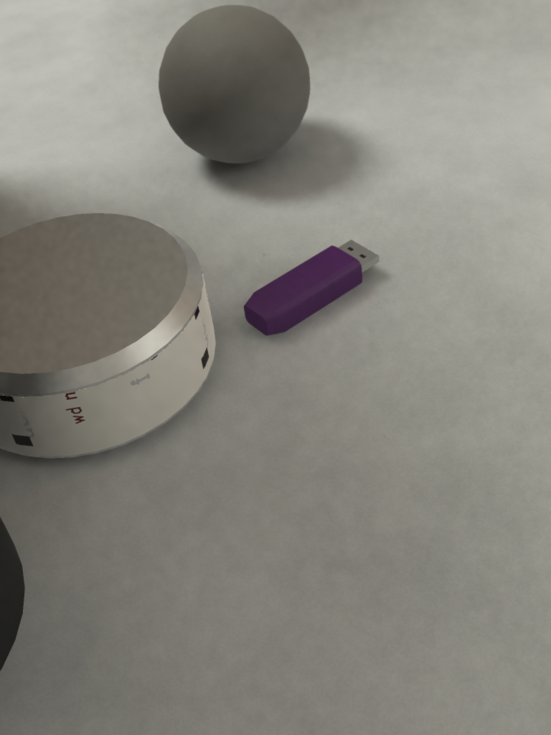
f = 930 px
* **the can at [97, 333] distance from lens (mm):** 267
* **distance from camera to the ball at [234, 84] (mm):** 348
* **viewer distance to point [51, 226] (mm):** 309
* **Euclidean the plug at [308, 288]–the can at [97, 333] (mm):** 77
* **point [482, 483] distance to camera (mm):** 258
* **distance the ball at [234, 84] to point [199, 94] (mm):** 14
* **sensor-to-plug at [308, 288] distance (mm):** 311
